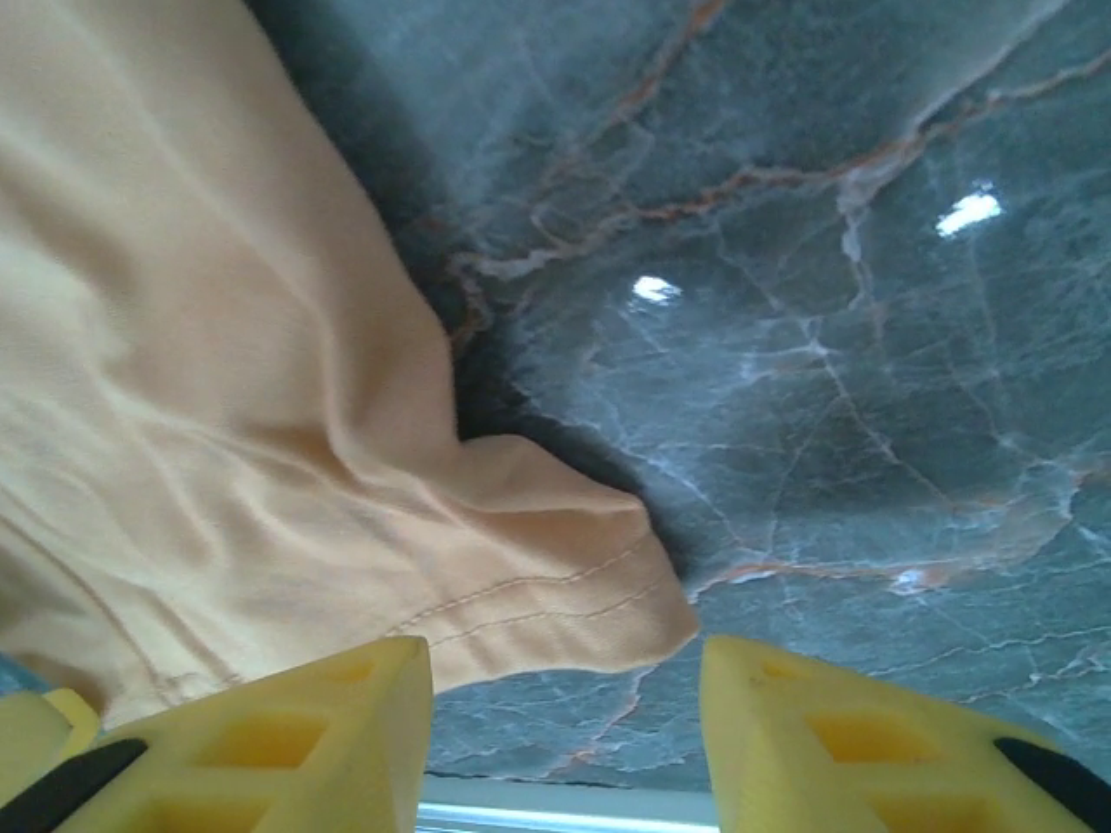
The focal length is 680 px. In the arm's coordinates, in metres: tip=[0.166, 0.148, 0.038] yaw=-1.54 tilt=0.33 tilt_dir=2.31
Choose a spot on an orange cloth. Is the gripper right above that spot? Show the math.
Orange cloth: at (245, 495)
Where the gripper would land: (595, 560)
Offset right in the picture ~ -0.063 m
Offset up in the picture ~ 0.000 m
Picture right, in the arm's axes = (cos(yaw), sin(yaw)) = (cos(-1.54), sin(-1.54)) = (0.031, -1.000)
Picture up, in the arm's axes = (-sin(yaw), cos(yaw)) = (1.000, 0.031)
Move = offset right * picture right + offset up * picture up = -0.063 * (0.031, -1.000) + 0.000 * (1.000, 0.031) = (-0.002, 0.063) m
Target = tip + move = (0.166, 0.148) + (-0.002, 0.063) = (0.164, 0.211) m
Distance to move = sqrt((-0.002)**2 + 0.063**2) = 0.063 m
Lined up (within 0.02 m)? 0.063 >= 0.02, so no
